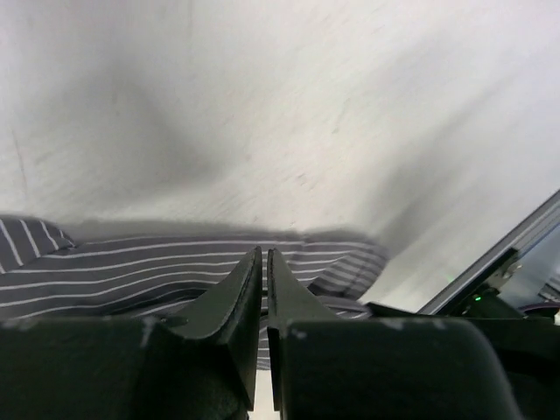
Input: How much more remote from the camera is the surface at (501, 134) than the surface at (107, 124) (centimeters)? Digits only.
Output: 17.5
Input: How much more remote from the camera is the surface at (191, 176) than the surface at (137, 70) (centimeters)? Digits only.
Output: 3.5
Input: How much more remote from the camera is the surface at (83, 45) than the surface at (335, 393) (centimeters)? Digits only.
Output: 9.6
Input: Tell me how far into the scene the surface at (129, 147) sits, measured from the camera. (in centimeters) Digits only.
Output: 15.1
Input: In three-dimensional space, how far apart are the surface at (129, 147) and the surface at (501, 134) (centimeters)? Digits only.
Output: 32.4
